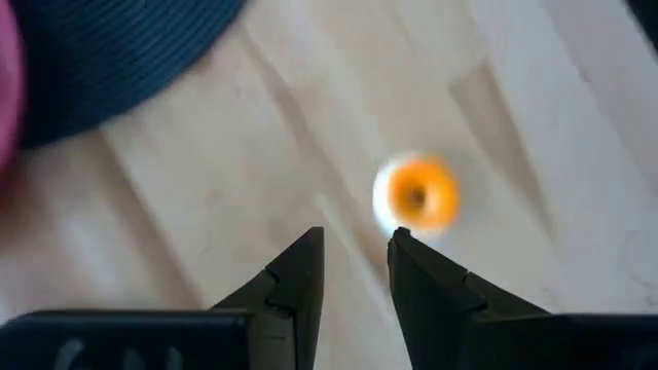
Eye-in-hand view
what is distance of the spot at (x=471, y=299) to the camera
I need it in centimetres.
6.2 centimetres
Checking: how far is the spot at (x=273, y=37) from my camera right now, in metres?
0.182 metres
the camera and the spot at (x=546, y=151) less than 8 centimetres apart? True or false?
false
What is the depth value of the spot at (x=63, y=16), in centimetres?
17.4 centimetres
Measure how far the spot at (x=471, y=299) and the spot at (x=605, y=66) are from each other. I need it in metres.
0.213 metres
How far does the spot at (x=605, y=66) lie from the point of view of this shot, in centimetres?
19.6 centimetres
